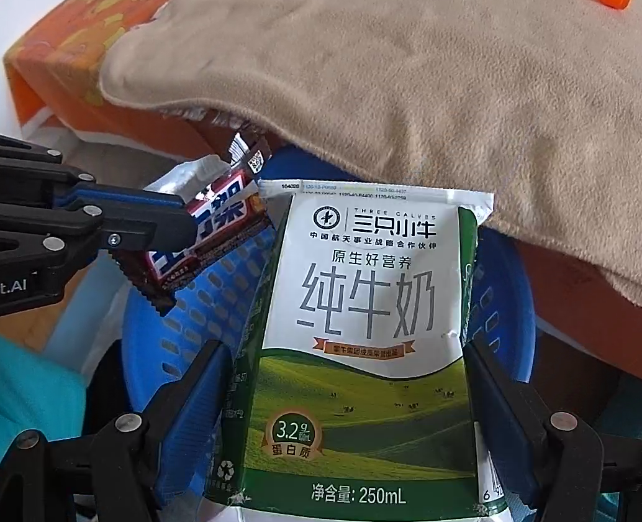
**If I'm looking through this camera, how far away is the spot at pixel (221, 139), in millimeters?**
317 millimeters.

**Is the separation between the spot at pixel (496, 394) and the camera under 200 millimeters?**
Yes.

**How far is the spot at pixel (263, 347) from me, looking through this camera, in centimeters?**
10.7 centimeters.

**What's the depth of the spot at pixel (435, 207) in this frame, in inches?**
5.0 inches.

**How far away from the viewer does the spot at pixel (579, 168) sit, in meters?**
0.155 meters.

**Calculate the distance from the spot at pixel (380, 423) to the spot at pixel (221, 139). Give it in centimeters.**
28.8 centimeters.

